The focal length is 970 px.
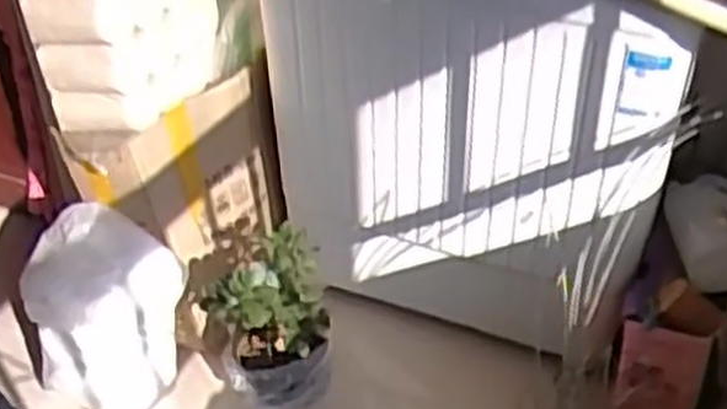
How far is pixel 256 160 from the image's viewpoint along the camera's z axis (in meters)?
1.766

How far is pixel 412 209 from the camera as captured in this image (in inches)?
68.63

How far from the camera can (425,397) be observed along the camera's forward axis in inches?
78.67

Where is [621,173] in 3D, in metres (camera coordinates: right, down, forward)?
(0.404, -0.048, 1.521)

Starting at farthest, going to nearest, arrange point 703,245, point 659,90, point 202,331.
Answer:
point 202,331 → point 703,245 → point 659,90

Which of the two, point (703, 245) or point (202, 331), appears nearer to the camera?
point (703, 245)

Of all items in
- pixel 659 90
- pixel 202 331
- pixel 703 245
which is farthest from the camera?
pixel 202 331

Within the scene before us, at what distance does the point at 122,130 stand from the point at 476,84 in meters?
0.559

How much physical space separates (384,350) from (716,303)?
687 mm

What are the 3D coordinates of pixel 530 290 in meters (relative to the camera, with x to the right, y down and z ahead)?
(0.301, 0.155, 1.736)

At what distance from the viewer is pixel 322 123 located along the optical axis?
1712 millimetres

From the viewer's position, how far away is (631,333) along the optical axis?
1589 mm

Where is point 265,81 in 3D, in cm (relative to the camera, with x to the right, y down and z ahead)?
(-17.2, -21.4, 171.9)

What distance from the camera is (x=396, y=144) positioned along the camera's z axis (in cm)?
167.9

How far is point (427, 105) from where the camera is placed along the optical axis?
1610mm

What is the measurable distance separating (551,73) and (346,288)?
683 millimetres

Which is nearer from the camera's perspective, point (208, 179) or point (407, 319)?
point (208, 179)

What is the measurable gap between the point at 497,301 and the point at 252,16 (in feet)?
2.218

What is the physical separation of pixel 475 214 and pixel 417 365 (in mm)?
455

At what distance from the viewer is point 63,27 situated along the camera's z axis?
143.7cm

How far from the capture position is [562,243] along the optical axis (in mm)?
1635

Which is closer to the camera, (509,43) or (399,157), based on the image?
(509,43)

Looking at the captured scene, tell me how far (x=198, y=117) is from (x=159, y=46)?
14.4 cm
